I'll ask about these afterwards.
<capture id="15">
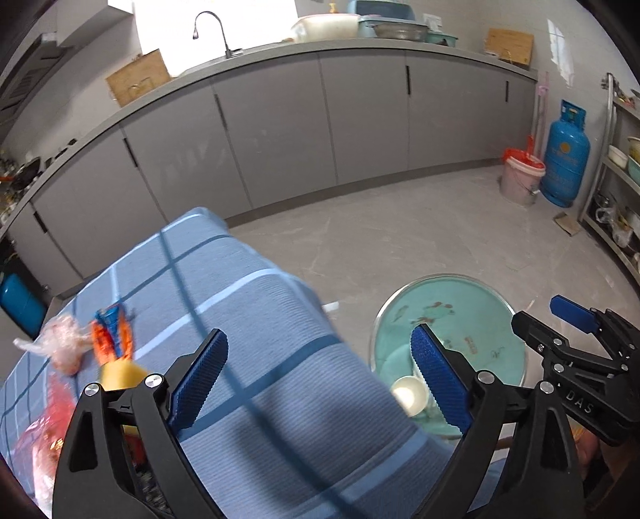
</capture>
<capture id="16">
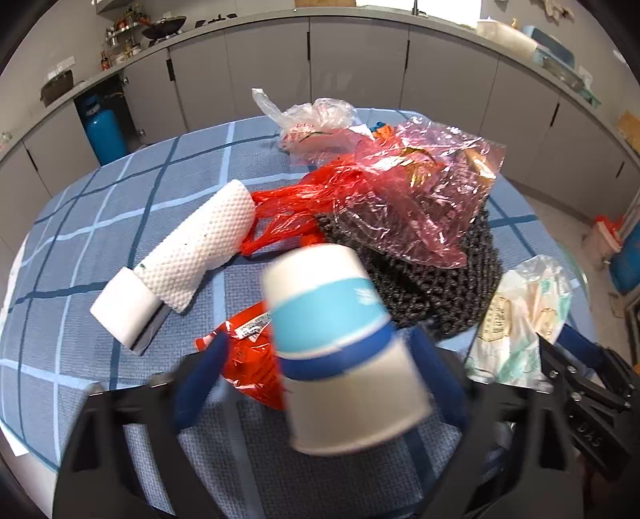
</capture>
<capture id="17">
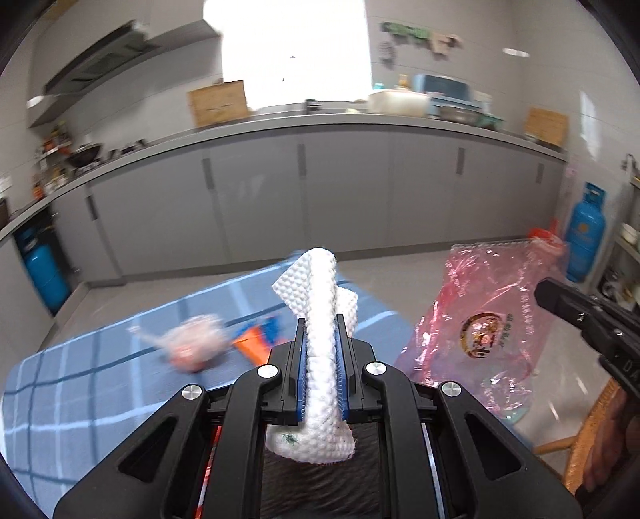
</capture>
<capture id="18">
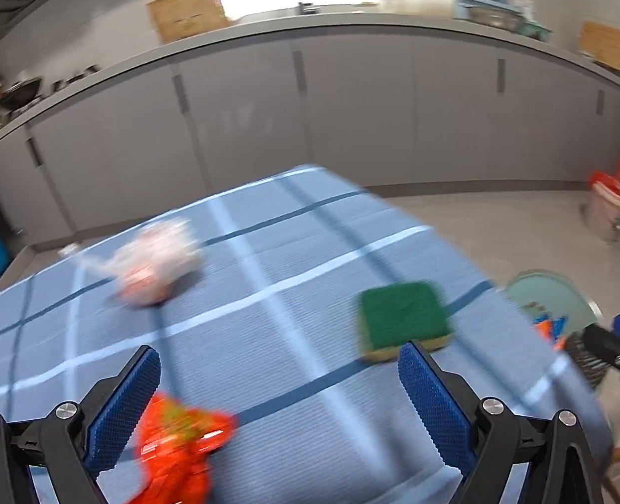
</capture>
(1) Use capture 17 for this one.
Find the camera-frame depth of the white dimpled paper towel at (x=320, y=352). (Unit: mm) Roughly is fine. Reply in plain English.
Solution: It's 94 mm away.
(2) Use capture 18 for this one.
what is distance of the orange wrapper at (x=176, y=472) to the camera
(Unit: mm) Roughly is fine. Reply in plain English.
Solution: The depth is 140 mm.
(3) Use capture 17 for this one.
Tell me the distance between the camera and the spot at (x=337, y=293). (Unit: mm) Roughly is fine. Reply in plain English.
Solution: About 128 mm.
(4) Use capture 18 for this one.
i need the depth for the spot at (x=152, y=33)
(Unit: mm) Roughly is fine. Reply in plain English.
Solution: 1159 mm or so.
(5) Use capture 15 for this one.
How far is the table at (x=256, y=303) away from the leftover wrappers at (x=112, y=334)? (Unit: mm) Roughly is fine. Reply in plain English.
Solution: roughly 171 mm
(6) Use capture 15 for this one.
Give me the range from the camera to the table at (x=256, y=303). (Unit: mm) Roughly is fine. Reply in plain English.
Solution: About 222 mm from the camera.
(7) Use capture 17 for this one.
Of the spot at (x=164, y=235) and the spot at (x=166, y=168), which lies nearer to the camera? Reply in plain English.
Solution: Should be the spot at (x=166, y=168).
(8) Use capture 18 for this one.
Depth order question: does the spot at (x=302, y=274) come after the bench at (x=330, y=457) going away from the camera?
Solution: yes
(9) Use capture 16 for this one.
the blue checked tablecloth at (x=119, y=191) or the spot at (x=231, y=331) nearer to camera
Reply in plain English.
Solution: That's the spot at (x=231, y=331).
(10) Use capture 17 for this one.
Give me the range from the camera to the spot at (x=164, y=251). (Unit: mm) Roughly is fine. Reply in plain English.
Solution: About 1183 mm from the camera.
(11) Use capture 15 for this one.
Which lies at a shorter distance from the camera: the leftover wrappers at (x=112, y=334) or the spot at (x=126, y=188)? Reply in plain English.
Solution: It looks like the leftover wrappers at (x=112, y=334) is nearer.
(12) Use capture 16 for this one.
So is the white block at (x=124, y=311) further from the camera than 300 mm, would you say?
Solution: no
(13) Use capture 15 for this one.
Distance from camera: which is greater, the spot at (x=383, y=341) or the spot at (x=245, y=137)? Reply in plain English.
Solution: That's the spot at (x=245, y=137).
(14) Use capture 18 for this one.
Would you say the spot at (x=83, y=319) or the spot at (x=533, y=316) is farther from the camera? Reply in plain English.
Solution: The spot at (x=533, y=316) is further.
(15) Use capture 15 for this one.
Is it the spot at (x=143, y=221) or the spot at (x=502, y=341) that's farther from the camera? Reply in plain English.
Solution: The spot at (x=143, y=221) is the more distant one.
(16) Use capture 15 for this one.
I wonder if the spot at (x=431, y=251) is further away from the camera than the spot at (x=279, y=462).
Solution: yes
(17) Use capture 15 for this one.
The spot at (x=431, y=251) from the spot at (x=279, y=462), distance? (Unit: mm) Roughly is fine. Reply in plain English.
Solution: About 913 mm.
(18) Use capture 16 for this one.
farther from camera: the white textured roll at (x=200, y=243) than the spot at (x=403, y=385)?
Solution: yes
